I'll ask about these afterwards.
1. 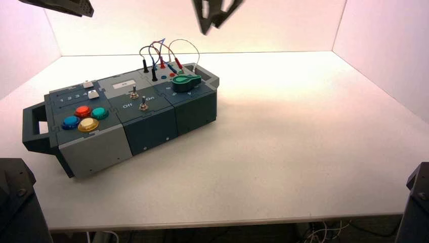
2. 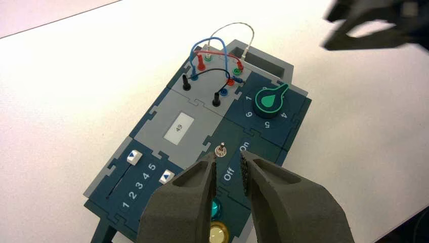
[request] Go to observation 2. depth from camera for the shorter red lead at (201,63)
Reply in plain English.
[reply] It's about 37.2 centimeters away.
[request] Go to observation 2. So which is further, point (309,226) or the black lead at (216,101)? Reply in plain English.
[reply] The black lead at (216,101) sits farther back.
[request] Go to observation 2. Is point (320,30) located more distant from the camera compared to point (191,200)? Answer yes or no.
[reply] yes
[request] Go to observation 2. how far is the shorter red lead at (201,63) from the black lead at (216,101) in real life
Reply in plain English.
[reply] The distance is about 7.6 centimeters.
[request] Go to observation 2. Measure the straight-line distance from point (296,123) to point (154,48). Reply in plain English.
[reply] Estimated: 35.2 centimeters.
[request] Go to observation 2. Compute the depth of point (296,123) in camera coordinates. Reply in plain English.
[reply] That's 33.9 centimeters.
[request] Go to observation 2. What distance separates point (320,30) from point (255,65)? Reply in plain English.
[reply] I'd say 24.4 centimeters.
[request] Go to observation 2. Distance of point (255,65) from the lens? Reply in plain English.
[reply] Close to 40.3 centimeters.
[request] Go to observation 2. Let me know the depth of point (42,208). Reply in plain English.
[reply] Close to 37.1 centimeters.
